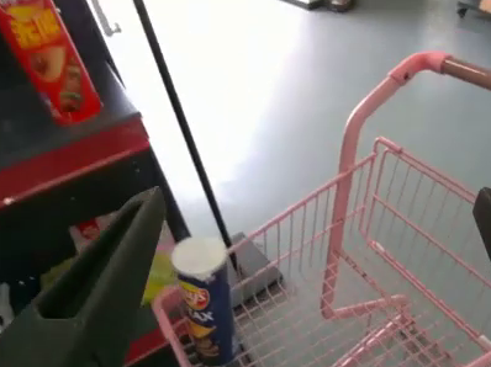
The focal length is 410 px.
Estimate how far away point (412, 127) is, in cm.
218.4
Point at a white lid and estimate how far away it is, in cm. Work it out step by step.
Pixel: (201, 251)
Opposite edges: (172, 258), (226, 258)
Apparent size = 226 - 172 = 54 px
Actual size ≈ 6.6 cm
Distance = focal length × actual size / apparent size = 410 × 6.6 / 54 = 50.1 cm
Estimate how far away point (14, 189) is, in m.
0.50
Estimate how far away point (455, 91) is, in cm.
237.5
